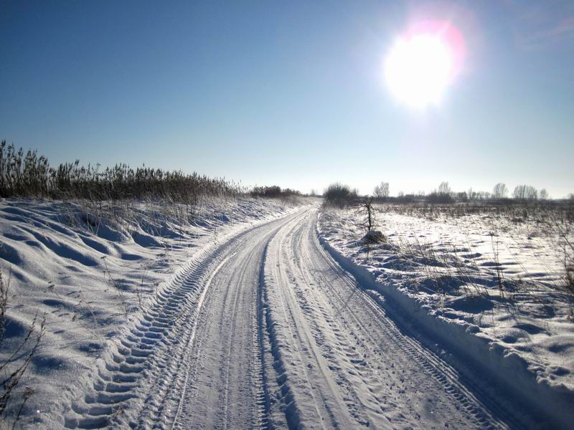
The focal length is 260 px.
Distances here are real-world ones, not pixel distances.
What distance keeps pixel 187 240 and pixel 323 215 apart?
50.5 feet

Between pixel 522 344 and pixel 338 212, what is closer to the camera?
pixel 522 344

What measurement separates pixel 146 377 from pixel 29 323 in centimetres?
173

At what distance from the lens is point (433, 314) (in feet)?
14.0

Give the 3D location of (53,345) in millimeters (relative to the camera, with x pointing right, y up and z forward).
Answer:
(-2766, -1551, 3123)

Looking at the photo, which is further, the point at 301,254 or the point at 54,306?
the point at 301,254

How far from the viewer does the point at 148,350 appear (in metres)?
3.48

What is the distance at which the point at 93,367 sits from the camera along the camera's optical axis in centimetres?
295

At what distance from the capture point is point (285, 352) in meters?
3.40

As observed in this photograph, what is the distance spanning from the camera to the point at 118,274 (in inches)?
228

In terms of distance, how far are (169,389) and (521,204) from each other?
153 feet

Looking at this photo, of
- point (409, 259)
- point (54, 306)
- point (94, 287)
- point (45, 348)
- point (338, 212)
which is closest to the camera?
point (45, 348)

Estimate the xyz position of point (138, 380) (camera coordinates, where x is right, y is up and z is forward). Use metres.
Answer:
(-1.64, -1.82, 2.90)

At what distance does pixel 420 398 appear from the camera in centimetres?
273

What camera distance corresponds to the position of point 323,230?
47.8 ft

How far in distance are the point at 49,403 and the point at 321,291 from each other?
442 centimetres

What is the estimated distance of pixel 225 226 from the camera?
14055 millimetres

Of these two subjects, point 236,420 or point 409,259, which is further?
point 409,259

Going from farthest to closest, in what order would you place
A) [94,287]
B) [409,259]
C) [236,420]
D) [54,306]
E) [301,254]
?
[301,254]
[409,259]
[94,287]
[54,306]
[236,420]

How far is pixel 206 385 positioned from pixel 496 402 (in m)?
2.99

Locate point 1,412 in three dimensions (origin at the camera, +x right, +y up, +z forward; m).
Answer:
(-2.35, -1.63, 2.17)

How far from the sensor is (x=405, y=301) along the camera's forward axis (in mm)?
5000

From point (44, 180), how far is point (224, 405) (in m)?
12.5
